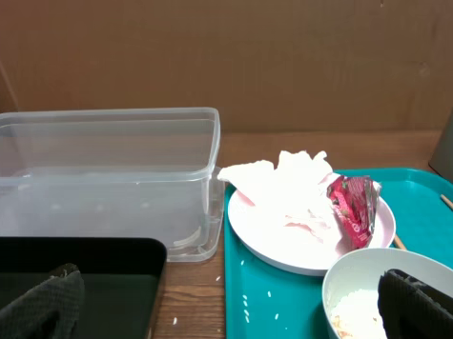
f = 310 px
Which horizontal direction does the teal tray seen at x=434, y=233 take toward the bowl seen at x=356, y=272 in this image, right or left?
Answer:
left
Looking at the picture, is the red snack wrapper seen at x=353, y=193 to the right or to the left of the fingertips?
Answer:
right
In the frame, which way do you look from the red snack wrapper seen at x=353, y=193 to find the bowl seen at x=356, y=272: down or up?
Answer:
down
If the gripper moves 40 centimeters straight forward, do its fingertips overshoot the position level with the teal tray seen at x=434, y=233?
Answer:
yes
